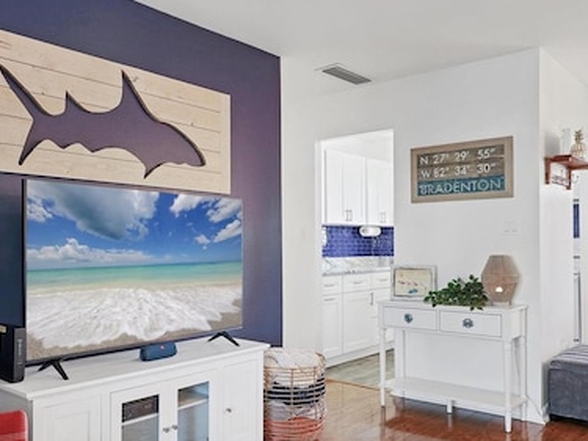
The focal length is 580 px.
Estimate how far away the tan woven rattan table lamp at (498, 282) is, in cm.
388.1
